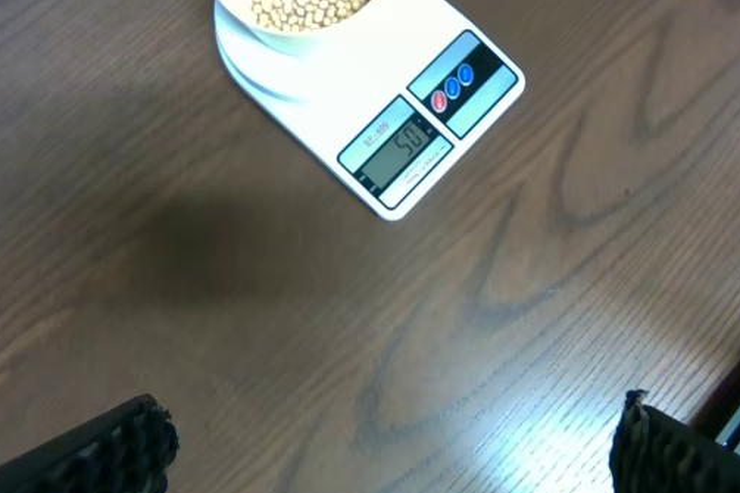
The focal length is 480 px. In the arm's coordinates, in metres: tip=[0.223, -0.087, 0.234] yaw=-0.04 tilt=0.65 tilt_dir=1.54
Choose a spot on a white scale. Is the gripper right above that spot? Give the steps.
White scale: at (387, 99)
Where the gripper would land: (396, 377)
Offset right in the image ≈ -0.009 m
Offset up in the image ≈ 0.196 m
Image right, in the arm's axes = (cos(yaw), sin(yaw)) = (cos(-0.04), sin(-0.04)) = (0.999, -0.040)
Image up, in the arm's axes = (-sin(yaw), cos(yaw)) = (0.040, 0.999)
Move = offset right × image right + offset up × image up = -0.009 × (0.999, -0.040) + 0.196 × (0.040, 0.999) = (-0.001, 0.196) m
New position = tip + move = (0.223, -0.087) + (-0.001, 0.196) = (0.222, 0.109) m
Length of the move = √((-0.001)² + 0.196²) = 0.196 m
Lined up (within 0.02 m)? 0.196 ≥ 0.02, so no
